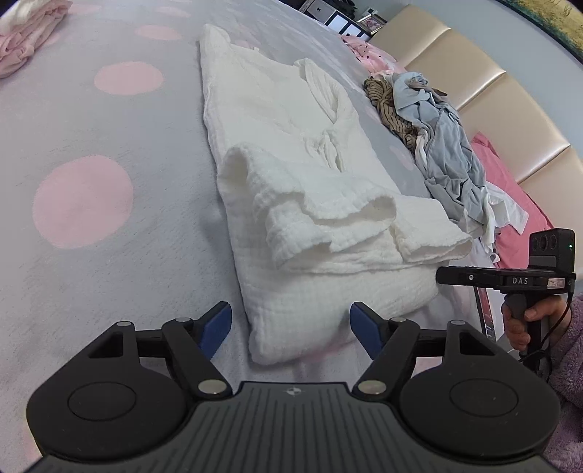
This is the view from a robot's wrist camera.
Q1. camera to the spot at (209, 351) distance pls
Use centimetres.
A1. 10.3 cm

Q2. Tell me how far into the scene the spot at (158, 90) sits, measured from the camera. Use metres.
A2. 0.201 m

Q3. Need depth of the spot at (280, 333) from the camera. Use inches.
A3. 5.1 in

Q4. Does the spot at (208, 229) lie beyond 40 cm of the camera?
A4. No

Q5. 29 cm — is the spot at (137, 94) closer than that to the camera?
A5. Yes

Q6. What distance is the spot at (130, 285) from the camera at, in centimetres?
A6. 12.5 cm

